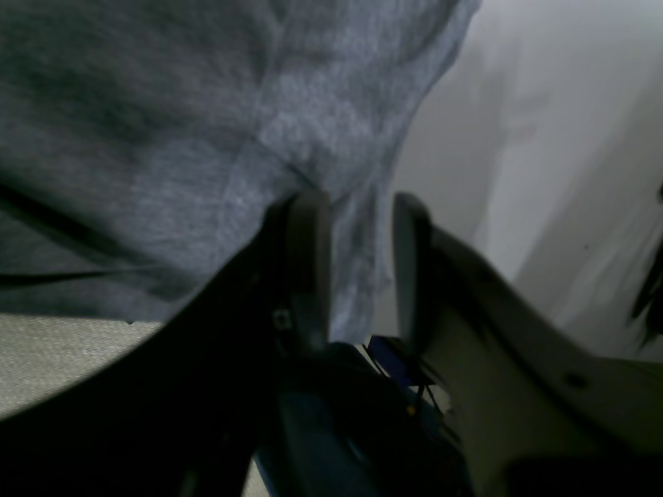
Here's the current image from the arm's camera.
The camera's distance to the surface at (224, 29) comes out to 16 centimeters.
From the surface at (343, 285) to the surface at (280, 82) it is 12 centimeters.
Of the surface at (349, 23) and the surface at (343, 285), the one in front from the camera's view is the surface at (349, 23).
From the lens, the surface at (431, 158) is about 24 centimeters away.
The surface at (81, 80) sits 14 centimeters from the camera.
The distance from the camera to the surface at (280, 82) is 17 centimeters.
